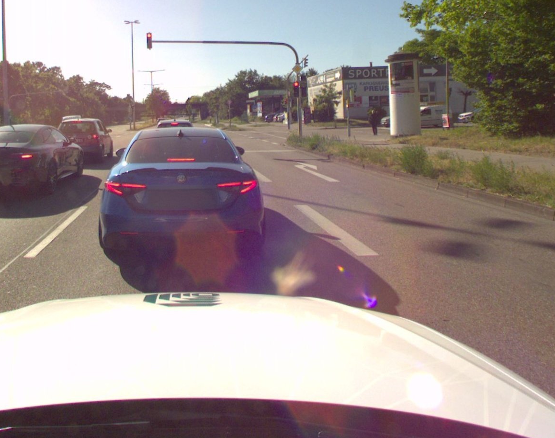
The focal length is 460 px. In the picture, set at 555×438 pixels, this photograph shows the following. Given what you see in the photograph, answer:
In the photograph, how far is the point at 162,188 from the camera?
445 cm

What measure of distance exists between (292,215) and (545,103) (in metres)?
11.9

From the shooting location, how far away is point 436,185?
10952mm

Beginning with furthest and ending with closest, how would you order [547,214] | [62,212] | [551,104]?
[551,104] > [547,214] > [62,212]

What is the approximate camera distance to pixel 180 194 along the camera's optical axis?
15.2ft

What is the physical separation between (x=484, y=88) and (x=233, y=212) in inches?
599

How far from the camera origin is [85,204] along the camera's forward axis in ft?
25.7

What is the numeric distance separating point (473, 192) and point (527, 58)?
7.78 meters

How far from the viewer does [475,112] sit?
734 inches

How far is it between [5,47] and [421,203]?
76.2 ft

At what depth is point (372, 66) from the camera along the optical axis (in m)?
56.1

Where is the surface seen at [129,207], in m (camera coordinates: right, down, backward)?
(-1.50, -0.09, -4.54)

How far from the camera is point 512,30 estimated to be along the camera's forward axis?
49.9 feet

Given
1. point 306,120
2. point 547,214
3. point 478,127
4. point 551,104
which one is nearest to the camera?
point 547,214

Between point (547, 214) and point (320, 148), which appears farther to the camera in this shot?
point (320, 148)

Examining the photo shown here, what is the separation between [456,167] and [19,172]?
8710mm

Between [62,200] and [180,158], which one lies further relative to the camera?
[62,200]

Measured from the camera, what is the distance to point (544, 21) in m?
15.2

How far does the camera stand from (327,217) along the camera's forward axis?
7.63 meters

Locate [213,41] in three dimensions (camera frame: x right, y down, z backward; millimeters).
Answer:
(-3375, -9144, -23245)

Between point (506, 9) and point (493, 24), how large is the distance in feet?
8.57

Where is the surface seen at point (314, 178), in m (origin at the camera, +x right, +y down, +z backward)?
(0.82, -1.03, -12.13)

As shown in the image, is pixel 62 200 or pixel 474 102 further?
pixel 474 102
